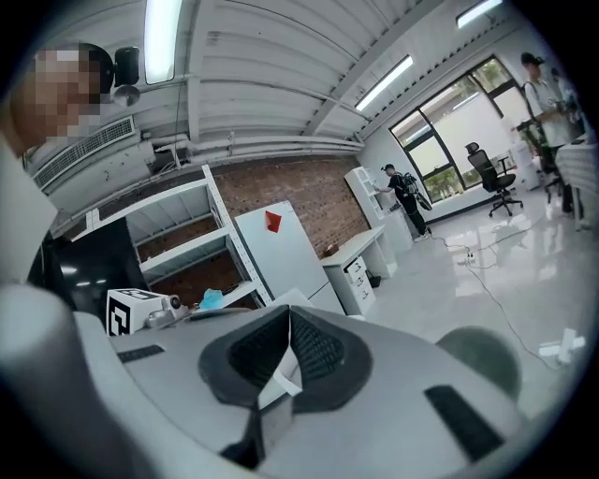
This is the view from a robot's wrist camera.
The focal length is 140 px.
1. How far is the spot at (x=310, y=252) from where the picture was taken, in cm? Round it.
124 cm.
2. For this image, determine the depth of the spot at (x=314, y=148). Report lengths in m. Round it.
2.39 m.
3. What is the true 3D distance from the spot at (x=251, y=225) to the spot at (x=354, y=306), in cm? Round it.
142 cm.
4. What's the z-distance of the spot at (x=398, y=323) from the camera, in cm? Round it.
106 cm.
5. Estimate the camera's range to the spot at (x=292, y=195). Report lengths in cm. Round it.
209 cm.
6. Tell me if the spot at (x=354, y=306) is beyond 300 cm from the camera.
No.
